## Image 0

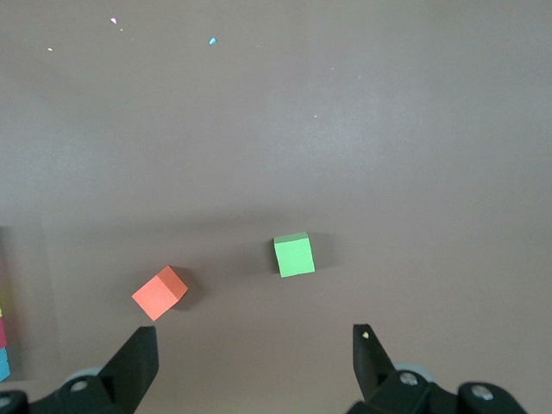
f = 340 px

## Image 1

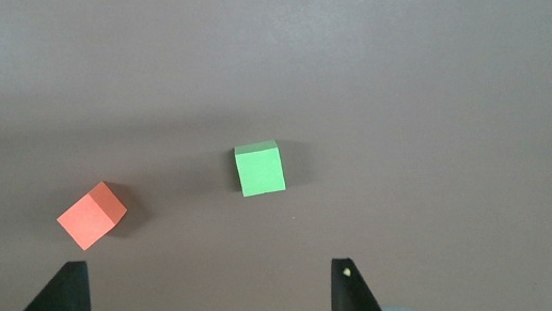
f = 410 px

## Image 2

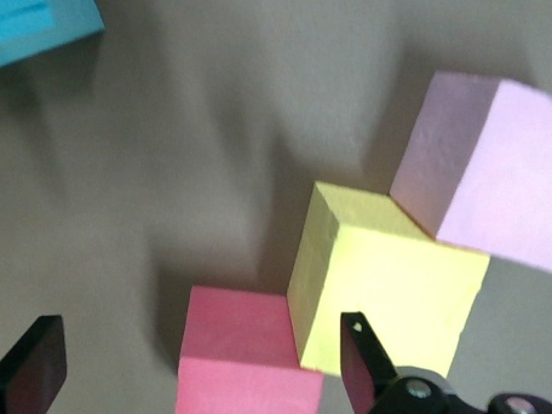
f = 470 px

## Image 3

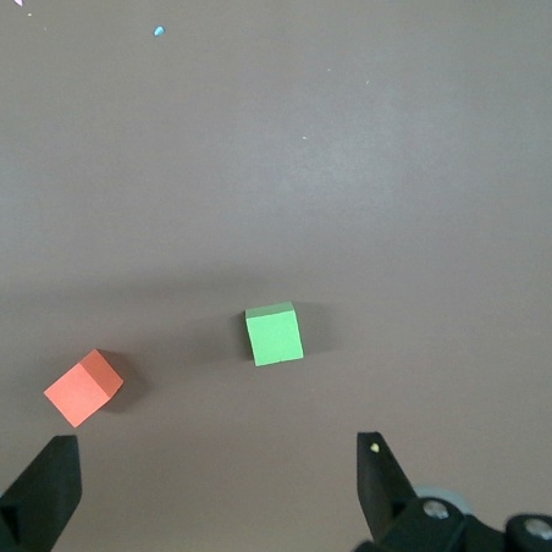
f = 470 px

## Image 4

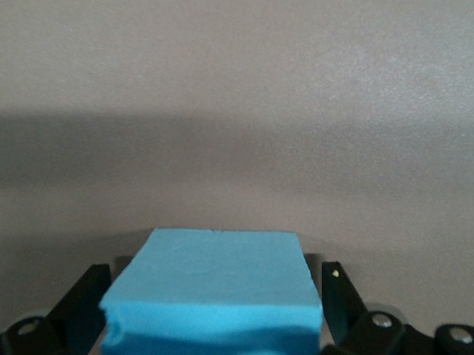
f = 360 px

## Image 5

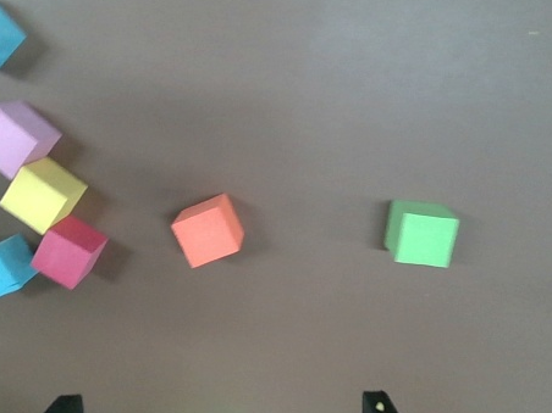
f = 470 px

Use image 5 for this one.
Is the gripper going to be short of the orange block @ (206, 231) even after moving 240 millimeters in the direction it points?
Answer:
Yes.
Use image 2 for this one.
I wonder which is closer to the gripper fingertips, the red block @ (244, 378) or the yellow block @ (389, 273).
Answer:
Pretty sure it's the red block.
